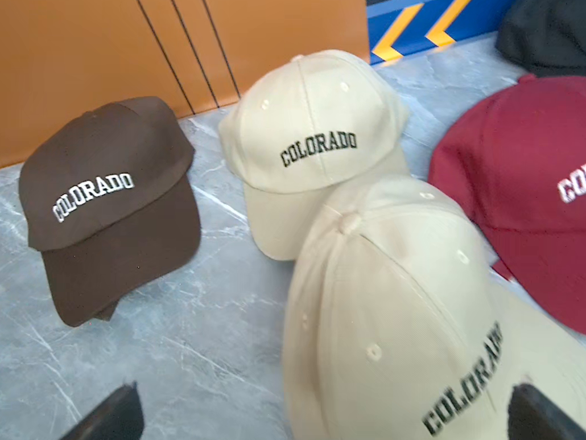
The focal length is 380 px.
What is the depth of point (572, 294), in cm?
28.5
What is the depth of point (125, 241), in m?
0.372
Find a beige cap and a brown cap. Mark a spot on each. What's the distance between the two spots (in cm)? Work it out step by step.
Beige cap: at (412, 342), depth ≈ 21.2 cm
Brown cap: at (108, 204), depth ≈ 37.5 cm
Offset in the image plane ≈ 26.9 cm
Depth offset = 37.5 - 21.2 = 16.3 cm
Total distance = sqrt(offset in the image plane^2 + depth offset^2) = sqrt(26.9^2 + 16.3^2) = 31.5 cm
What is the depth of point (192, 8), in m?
0.475
